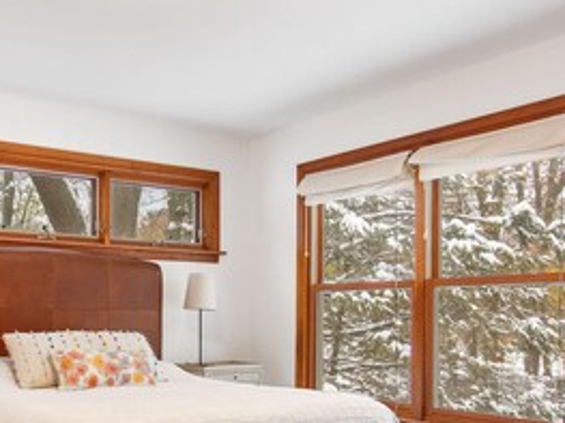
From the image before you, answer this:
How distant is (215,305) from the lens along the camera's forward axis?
15.7 ft

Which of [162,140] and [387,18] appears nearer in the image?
[387,18]

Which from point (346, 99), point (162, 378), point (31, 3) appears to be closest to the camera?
point (31, 3)

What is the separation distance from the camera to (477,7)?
129 inches

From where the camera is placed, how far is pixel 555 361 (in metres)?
3.53

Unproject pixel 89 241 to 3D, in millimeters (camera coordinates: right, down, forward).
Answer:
(-1294, 203, 4409)

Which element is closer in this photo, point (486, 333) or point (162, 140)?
point (486, 333)

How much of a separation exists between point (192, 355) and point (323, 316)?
984mm

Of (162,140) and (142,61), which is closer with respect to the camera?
(142,61)

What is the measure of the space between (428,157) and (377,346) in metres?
1.22

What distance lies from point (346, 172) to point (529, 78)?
3.96 feet

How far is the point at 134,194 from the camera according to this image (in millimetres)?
4731

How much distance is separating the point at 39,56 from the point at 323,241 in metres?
2.26

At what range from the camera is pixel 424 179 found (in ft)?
13.5

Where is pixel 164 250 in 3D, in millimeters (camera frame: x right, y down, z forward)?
(-844, 280, 4733)

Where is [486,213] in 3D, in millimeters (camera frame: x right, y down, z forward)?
(1108, 34, 3950)

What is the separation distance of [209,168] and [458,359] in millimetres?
2259

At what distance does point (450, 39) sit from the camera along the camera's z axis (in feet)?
11.9

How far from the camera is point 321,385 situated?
4623 millimetres

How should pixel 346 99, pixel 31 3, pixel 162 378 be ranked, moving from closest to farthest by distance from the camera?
pixel 31 3 < pixel 162 378 < pixel 346 99

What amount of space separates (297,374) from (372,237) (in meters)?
1.09

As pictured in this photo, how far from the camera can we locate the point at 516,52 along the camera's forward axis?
12.6ft

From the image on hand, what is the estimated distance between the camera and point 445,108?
162 inches
